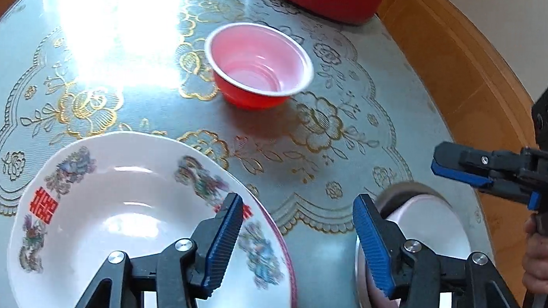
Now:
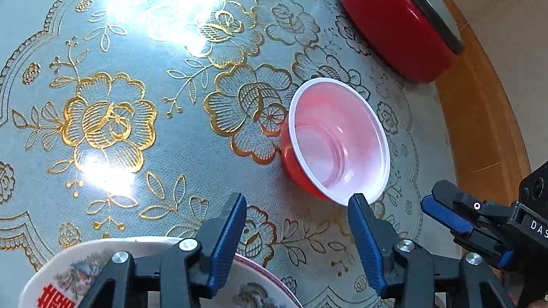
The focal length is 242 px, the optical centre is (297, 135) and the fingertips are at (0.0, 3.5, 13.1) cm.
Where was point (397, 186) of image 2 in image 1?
[351, 103]
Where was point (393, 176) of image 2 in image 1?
[343, 95]
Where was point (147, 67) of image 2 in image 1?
[112, 63]
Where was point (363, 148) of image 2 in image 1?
[289, 65]
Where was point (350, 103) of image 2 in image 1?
[264, 36]
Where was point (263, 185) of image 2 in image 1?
[210, 114]
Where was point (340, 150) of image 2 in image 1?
[268, 71]
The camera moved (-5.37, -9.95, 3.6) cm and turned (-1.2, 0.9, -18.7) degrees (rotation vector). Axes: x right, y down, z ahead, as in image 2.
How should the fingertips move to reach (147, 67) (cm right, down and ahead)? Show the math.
Match in image 1: (112, 63)
Lens distortion: too large to triangulate
Depth by eye ≈ 17.8 cm
Right of the camera ≈ -13.3 cm
Down from the camera ≈ -6.1 cm
Offset = (right, down, depth) - fingertips = (-13.3, -6.1, 17.8) - (0.0, 3.5, 13.1) = (-13.3, -9.6, 4.7) cm
Between the fingers? no
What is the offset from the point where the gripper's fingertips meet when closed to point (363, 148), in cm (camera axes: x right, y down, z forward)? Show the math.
Match in image 1: (289, 65)
Lens distortion: small
Without the rotation = (289, 65) rotated by (1.2, -0.9, 18.7) degrees = (309, 60)
Shift in y = 60 - 148 = -88 px
Pixels from centre = 60 - 135 = -75 px
Depth = (focal length * move down - pixels from centre * move ahead) / shift = (242 * (-9.95) - (-75) * 3.6) / (-88) = (-2407.9 - (-270)) / (-88) = -2137.9 / (-88) = 24.3 cm
Right of the camera ≈ 6.9 cm
Down from the camera ≈ 1.3 cm
Offset = (right, down, depth) - fingertips = (6.9, 1.3, 24.3) - (0.0, 3.5, 13.1) = (6.9, -2.2, 11.2) cm
Between the fingers? no
